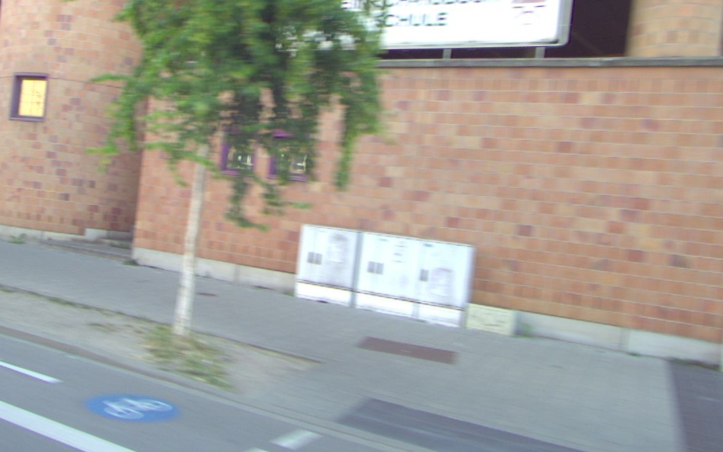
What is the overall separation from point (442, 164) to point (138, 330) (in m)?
6.44

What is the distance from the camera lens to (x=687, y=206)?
10899 millimetres

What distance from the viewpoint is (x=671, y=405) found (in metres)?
7.75

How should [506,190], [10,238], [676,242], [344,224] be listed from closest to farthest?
[676,242] < [506,190] < [344,224] < [10,238]

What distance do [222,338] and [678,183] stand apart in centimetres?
743

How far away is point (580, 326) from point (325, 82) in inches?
255

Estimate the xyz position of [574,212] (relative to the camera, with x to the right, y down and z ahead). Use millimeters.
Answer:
(3441, -202, 11411)

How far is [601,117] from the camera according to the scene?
11.3 m

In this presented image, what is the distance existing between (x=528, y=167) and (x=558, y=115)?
3.12 ft

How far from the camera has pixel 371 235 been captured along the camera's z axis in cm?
1211

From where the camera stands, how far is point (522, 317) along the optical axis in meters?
11.6

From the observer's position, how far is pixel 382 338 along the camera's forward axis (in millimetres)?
9516

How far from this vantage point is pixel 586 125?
11.4 metres

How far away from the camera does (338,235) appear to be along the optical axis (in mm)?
12258

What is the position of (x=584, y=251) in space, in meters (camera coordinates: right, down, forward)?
(3.57, 0.41, 11.33)

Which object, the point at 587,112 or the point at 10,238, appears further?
the point at 10,238

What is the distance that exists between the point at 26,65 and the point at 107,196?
3923 millimetres

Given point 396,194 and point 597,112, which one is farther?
point 396,194

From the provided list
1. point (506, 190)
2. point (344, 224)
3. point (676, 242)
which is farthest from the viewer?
point (344, 224)

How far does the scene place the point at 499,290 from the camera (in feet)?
38.6

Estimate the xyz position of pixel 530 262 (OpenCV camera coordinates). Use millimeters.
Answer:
(2786, 608, 11607)

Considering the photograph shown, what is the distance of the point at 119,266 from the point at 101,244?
8.65ft

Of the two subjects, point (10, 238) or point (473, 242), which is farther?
point (10, 238)
